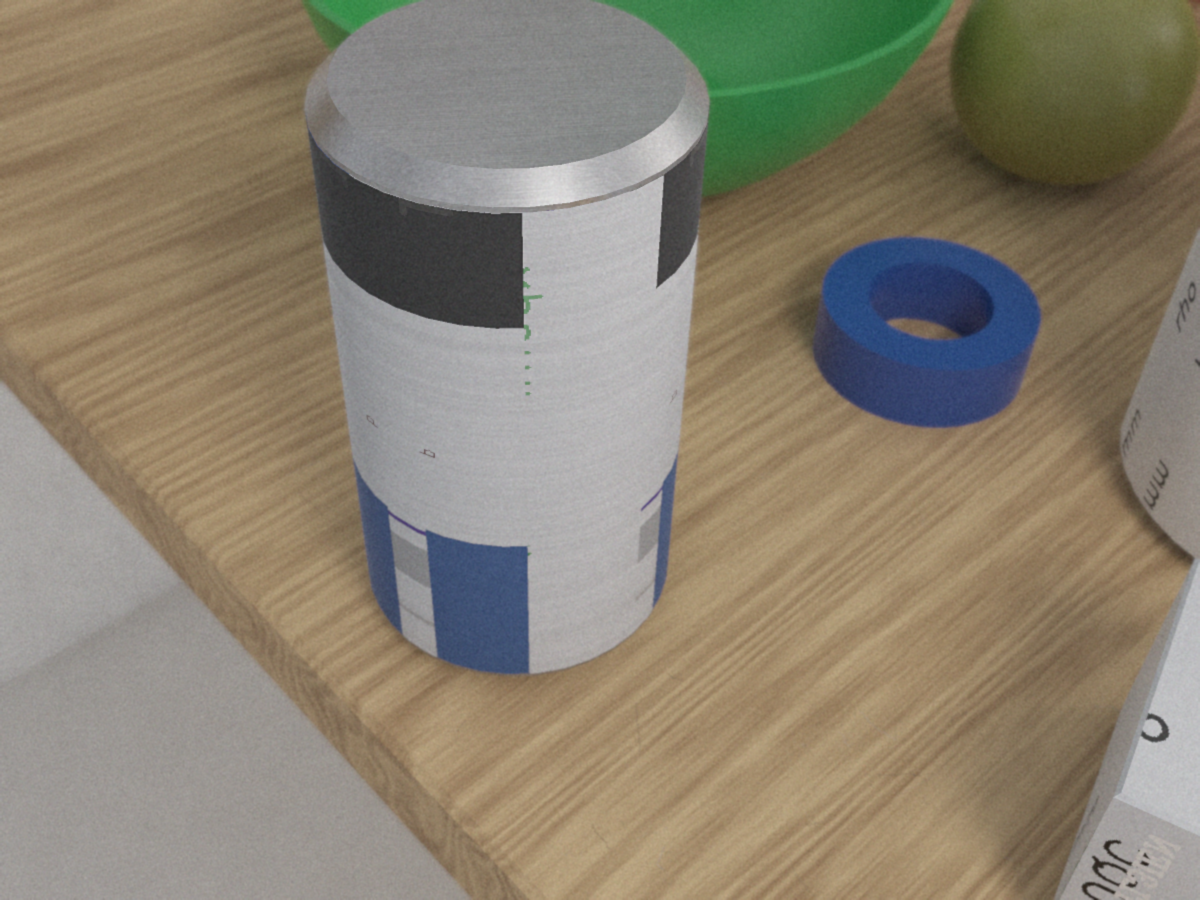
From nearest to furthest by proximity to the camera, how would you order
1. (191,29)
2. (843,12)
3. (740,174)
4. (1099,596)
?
(1099,596), (740,174), (843,12), (191,29)

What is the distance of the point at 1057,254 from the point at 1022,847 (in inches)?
7.82

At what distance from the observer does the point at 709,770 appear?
10.66 inches

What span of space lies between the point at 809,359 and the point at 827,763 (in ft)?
0.409

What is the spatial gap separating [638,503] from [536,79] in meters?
0.082

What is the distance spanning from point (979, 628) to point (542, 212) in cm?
15.1

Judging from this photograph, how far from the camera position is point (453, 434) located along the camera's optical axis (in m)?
0.235

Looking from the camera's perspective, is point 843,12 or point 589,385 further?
point 843,12

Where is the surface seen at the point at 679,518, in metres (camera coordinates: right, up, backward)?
(0.018, -0.016, -0.320)

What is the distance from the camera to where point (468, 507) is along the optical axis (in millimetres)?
247

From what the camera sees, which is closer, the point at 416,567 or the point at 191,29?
the point at 416,567

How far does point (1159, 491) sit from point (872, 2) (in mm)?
199

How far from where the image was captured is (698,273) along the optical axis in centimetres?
38.8

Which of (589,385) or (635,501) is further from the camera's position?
(635,501)

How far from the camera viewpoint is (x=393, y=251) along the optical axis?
213 mm

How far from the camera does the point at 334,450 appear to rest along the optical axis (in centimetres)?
33.3

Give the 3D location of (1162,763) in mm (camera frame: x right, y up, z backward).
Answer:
(90, -50, -219)

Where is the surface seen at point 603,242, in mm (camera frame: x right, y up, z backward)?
(1, 32, -211)

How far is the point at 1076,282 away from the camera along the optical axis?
0.390 metres

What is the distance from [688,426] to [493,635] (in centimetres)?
9.3

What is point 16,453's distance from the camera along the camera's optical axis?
47.07 inches

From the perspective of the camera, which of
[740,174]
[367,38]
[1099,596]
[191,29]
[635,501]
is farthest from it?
[191,29]

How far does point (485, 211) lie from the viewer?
0.664ft
